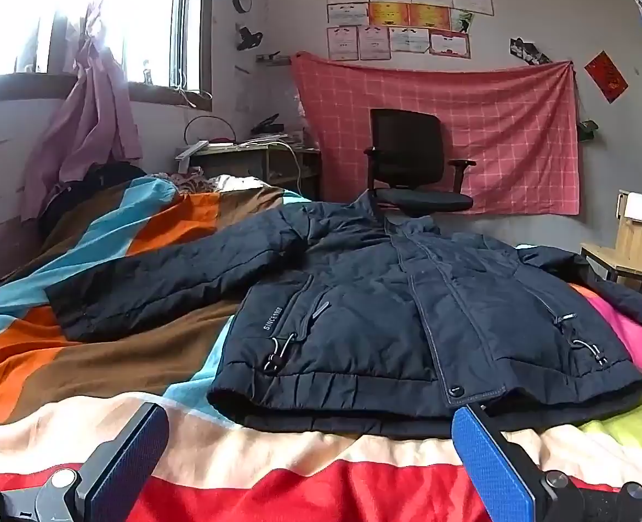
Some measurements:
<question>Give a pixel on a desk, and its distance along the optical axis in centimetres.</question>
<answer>(x=256, y=159), 116.0 cm</answer>
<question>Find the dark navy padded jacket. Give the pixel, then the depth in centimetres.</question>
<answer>(x=388, y=313), 36.0 cm</answer>
